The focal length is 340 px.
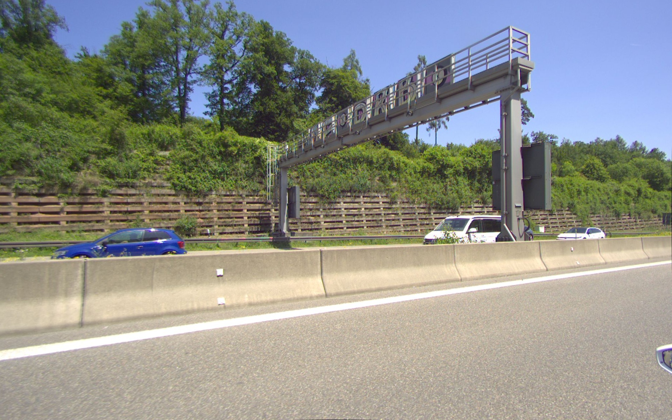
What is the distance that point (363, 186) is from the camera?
116ft

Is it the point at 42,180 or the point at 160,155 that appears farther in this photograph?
the point at 160,155

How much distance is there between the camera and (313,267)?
6.17 meters

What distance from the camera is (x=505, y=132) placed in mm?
10559

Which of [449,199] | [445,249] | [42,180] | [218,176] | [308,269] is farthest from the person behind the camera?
[449,199]

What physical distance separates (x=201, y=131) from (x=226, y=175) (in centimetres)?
389

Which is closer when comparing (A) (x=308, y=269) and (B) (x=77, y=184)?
(A) (x=308, y=269)

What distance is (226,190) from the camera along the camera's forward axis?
92.7 ft

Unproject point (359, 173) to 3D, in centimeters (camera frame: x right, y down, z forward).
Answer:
(214, -378, 3508)

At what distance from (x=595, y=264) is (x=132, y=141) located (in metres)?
28.7

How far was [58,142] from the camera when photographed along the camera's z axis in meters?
23.3

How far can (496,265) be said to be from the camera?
8.68 metres

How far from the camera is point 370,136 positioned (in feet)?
58.3

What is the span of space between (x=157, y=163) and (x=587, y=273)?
27124 millimetres

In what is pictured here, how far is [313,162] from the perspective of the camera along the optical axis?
3296 cm

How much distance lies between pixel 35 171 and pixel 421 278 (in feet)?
86.7

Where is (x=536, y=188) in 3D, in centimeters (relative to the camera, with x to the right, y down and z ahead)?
(607, -72, 1058)

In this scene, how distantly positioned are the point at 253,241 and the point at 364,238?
31.8 ft

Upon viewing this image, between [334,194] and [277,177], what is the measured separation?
5729 millimetres

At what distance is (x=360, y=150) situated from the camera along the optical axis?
118 feet

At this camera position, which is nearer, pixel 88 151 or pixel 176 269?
pixel 176 269

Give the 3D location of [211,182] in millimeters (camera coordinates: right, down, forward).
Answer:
(-10251, -2339, 27797)

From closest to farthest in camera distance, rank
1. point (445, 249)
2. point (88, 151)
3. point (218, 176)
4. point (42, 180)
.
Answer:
1. point (445, 249)
2. point (42, 180)
3. point (88, 151)
4. point (218, 176)
